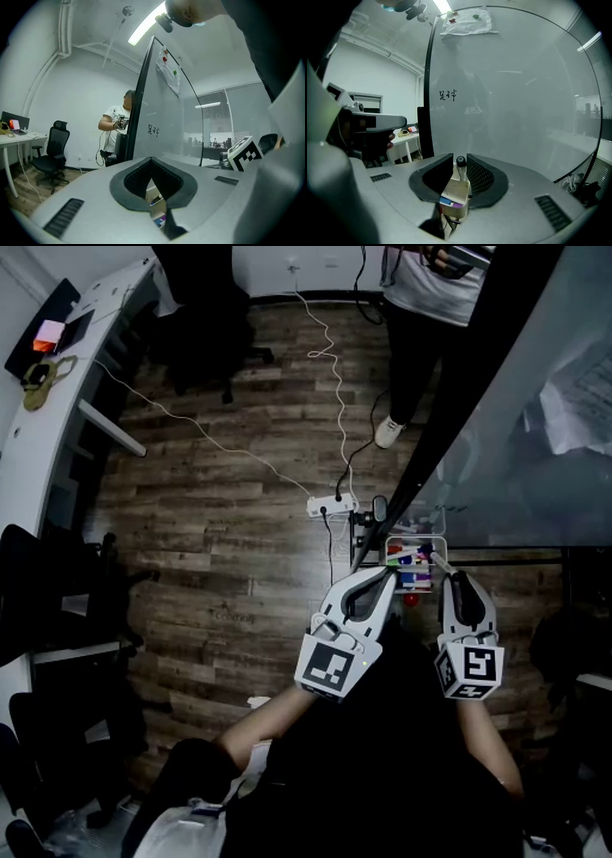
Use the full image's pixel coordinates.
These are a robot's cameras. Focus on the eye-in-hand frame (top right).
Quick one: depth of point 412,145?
1975 mm.
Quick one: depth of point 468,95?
168 mm.
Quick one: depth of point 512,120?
147 mm.
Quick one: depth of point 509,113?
148 mm.
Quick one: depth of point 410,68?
1803 mm.
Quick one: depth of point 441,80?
182 mm.
